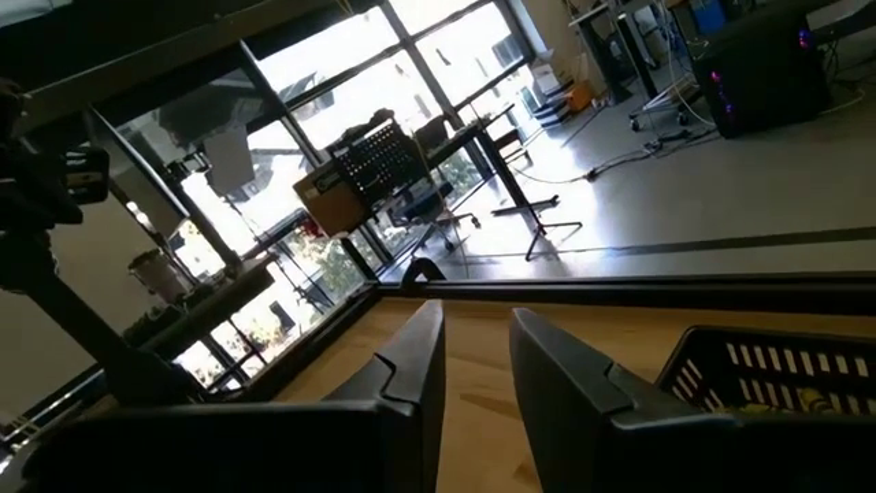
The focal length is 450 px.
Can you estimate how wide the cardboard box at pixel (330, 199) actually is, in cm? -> About 28.0 centimetres across.
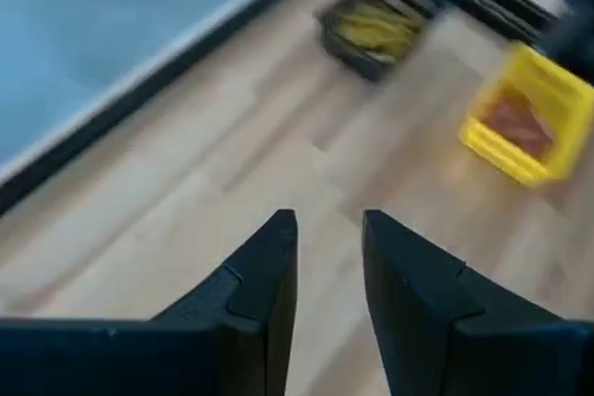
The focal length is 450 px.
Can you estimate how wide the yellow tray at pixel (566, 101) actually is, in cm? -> About 12.2 centimetres across.
